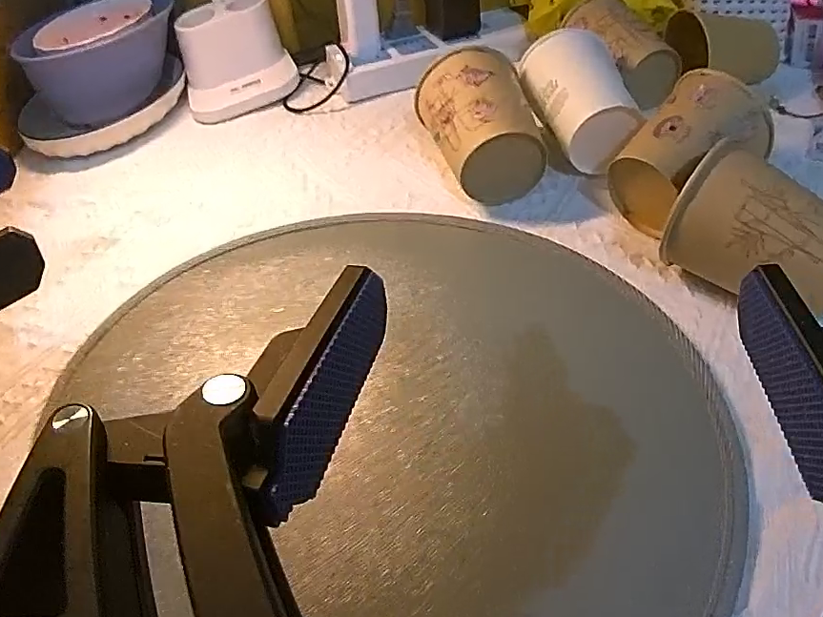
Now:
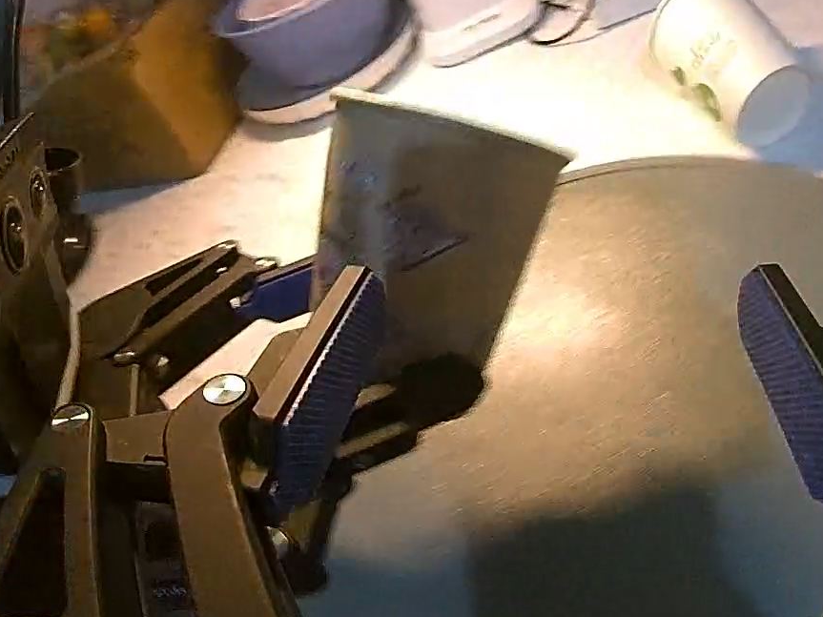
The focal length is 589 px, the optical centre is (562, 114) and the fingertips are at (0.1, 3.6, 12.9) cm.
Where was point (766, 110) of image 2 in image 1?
[487, 173]
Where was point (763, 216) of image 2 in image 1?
[482, 266]
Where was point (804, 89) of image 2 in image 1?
[535, 160]
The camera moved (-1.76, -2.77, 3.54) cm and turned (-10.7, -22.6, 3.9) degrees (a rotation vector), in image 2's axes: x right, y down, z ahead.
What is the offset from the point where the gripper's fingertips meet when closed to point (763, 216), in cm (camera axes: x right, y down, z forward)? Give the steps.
Match in image 1: (482, 266)
Lens distortion: small
Without the rotation = (482, 266) rotated by (10.7, 22.6, -3.9) degrees = (725, 151)
Parallax in y = 151 - 216 = -65 px
Pixels from centre = 151 - 114 = 37 px
Depth = (focal length * move down - pixels from centre * move ahead) / parallax = (589 * (-2.77) - 37 * 3.54) / (-65) = (-1631.53 - 130.98) / (-65) = -1762.51 / (-65) = 27.1 cm
Right of the camera ≈ 9.7 cm
Down from the camera ≈ 4.9 cm
Offset = (right, down, depth) - fingertips = (9.7, 4.9, 27.1) - (0.1, 3.6, 12.9) = (9.6, 1.3, 14.2) cm
Between the fingers? no
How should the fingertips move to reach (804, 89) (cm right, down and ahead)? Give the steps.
Match in image 1: (535, 160)
Lens distortion: small
Without the rotation = (535, 160) rotated by (10.7, 22.6, -3.9) degrees = (776, 41)
Parallax in y = 41 - 89 = -48 px
Pixels from centre = 41 - 114 = -73 px
Depth = (focal length * move down - pixels from centre * move ahead) / parallax = (589 * (-2.77) - (-73) * 3.54) / (-48) = (-1631.53 - (-258.42)) / (-48) = -1373.11 / (-48) = 28.6 cm
Right of the camera ≈ 12.4 cm
Down from the camera ≈ -1.3 cm
Offset = (right, down, depth) - fingertips = (12.4, -1.3, 28.6) - (0.1, 3.6, 12.9) = (12.3, -4.9, 15.7) cm
Between the fingers? no
